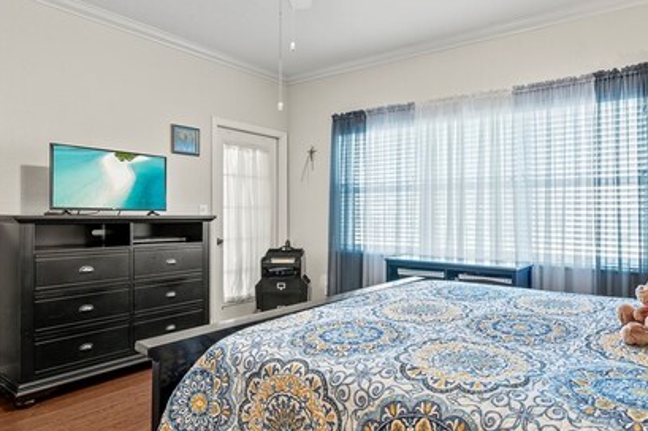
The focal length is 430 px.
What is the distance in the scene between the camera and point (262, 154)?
4890 mm

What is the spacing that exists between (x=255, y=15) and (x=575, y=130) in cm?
263

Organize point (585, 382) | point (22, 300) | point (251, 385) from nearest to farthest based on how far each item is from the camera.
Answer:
point (585, 382), point (251, 385), point (22, 300)

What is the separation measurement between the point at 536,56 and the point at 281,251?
298 centimetres

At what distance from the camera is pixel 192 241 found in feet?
12.2

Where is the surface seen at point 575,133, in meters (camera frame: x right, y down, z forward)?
(1.92, -0.62, 3.03)

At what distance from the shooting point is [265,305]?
444 centimetres

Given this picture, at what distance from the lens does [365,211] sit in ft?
14.2

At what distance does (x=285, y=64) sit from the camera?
181 inches

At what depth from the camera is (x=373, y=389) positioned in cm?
104

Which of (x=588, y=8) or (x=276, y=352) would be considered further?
(x=588, y=8)

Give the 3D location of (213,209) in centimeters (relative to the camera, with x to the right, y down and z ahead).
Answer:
(-103, -5, 438)

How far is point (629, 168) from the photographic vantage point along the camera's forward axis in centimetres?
277

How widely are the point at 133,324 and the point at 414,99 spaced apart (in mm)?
2994

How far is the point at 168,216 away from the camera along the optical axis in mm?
3698

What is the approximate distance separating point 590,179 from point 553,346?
2210 mm

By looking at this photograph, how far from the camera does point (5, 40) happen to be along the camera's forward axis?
10.6 ft

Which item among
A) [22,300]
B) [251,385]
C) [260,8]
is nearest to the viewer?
[251,385]

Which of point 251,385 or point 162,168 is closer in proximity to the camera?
point 251,385

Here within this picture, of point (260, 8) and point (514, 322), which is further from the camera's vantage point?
point (260, 8)

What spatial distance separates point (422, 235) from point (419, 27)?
1806 millimetres

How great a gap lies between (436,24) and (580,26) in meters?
1.11

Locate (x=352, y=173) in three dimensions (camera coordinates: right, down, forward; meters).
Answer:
(0.32, -0.43, 4.42)
